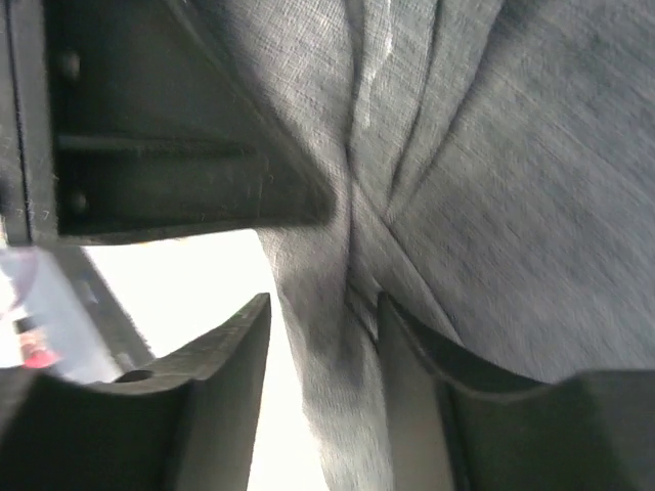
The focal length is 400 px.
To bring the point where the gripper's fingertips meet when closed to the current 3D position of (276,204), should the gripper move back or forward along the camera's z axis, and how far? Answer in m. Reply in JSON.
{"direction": "back", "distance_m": 0.026}

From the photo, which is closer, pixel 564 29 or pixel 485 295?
pixel 564 29

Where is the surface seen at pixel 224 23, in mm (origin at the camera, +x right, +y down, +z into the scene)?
(-33, -72, 126)

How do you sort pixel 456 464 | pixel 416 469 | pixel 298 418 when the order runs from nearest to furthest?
pixel 456 464 < pixel 416 469 < pixel 298 418

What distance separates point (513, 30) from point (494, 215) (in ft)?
0.159

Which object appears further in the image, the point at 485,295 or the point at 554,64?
the point at 485,295

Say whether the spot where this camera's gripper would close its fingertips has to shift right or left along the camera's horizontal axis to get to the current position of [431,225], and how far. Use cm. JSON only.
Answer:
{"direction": "right", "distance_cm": 3.5}

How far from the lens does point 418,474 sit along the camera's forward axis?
0.276 feet

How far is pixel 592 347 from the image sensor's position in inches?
4.42

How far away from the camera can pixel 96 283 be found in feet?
1.280

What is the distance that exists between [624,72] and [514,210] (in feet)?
0.131

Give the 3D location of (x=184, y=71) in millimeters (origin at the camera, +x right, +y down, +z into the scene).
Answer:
(-36, -45, 100)

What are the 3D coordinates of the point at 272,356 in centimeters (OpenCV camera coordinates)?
(-3.0, 5.8, 22.0)

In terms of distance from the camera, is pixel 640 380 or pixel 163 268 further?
pixel 163 268

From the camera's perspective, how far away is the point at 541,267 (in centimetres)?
11.4

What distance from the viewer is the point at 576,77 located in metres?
0.094

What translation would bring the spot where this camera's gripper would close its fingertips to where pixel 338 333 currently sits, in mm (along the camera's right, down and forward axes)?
(6, 15, 17)

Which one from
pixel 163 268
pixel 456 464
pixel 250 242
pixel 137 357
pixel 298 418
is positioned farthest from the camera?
pixel 137 357

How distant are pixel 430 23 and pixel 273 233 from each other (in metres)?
0.089

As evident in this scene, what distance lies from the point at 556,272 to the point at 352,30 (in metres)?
0.090

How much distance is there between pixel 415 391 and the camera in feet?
0.283

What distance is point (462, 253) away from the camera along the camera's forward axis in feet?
0.421

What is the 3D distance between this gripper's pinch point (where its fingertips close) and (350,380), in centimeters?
4.2

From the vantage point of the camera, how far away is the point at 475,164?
0.116 m

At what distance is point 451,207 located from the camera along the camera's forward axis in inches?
4.94

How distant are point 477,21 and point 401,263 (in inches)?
3.03

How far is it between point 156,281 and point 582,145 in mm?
276
